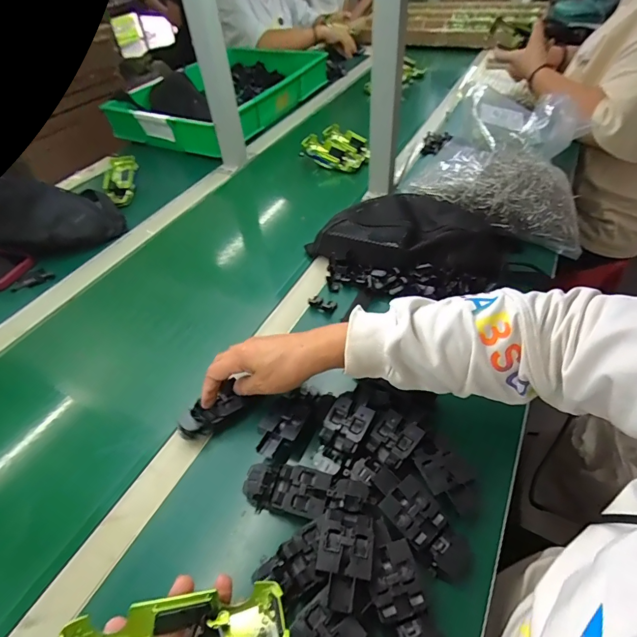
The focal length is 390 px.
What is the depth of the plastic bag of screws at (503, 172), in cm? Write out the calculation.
Endpoints: (400, 181), (581, 252)
True size ≈ 32.9 cm
Size in pixels = sqrt((581 - 400)^2 + (252 - 181)^2) = 194 px
Distance = focal length * true size / size in pixels = 390 * 32.9 / 194 = 66.1 cm
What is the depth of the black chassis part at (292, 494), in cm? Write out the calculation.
Endpoints: (244, 481), (327, 497)
True size ≈ 8.1 cm
Size in pixels = sqrt((327 - 244)^2 + (497 - 481)^2) = 85 px
Distance = focal length * true size / size in pixels = 390 * 8.1 / 85 = 37.2 cm
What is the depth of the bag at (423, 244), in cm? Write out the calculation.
Endpoints: (306, 244), (509, 251)
True size ≈ 31.7 cm
Size in pixels = sqrt((509 - 306)^2 + (251 - 244)^2) = 203 px
Distance = focal length * true size / size in pixels = 390 * 31.7 / 203 = 60.9 cm
